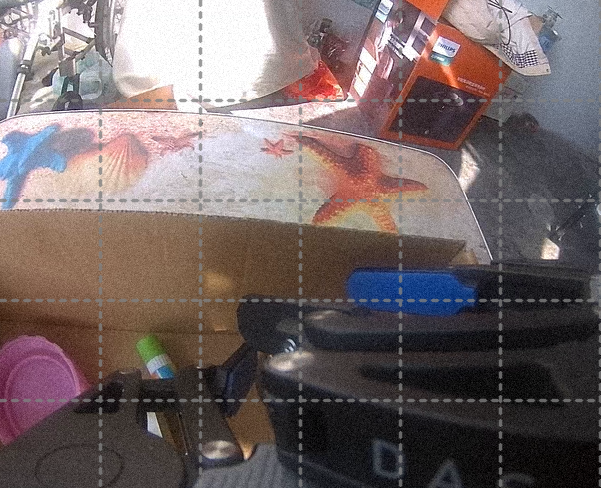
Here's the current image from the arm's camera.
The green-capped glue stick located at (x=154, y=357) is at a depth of 182 mm.
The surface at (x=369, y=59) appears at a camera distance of 1278 mm.
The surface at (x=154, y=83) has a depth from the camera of 987 mm.
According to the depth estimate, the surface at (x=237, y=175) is 308 mm from the camera.
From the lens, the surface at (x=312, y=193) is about 316 mm away.
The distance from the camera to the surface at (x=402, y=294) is 138 mm.
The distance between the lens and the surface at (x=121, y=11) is 885 mm.
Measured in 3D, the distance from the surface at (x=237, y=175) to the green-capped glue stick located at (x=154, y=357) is 182 mm.
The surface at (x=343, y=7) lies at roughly 1442 mm from the camera.
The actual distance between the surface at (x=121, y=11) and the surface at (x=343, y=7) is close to 1078 mm.
